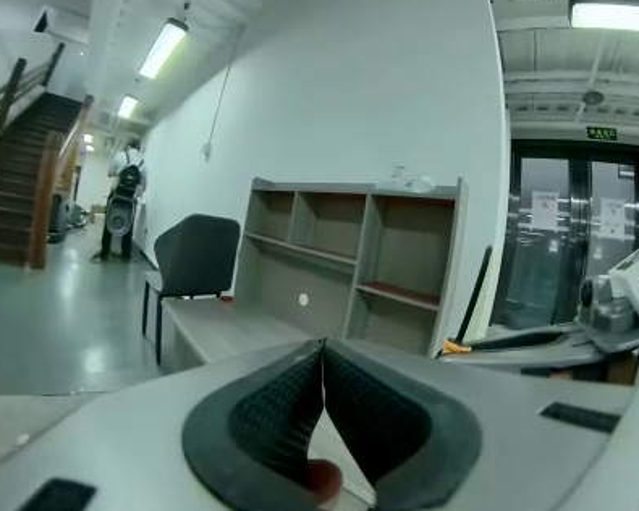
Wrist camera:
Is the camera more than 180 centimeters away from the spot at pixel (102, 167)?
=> yep
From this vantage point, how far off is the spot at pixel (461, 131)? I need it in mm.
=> 617 millimeters
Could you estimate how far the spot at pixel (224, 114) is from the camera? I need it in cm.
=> 158.7 centimeters
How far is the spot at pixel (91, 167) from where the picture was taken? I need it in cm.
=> 329.6 centimeters
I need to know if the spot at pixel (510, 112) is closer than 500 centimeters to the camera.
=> yep
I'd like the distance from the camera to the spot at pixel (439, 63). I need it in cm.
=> 63.4 centimeters
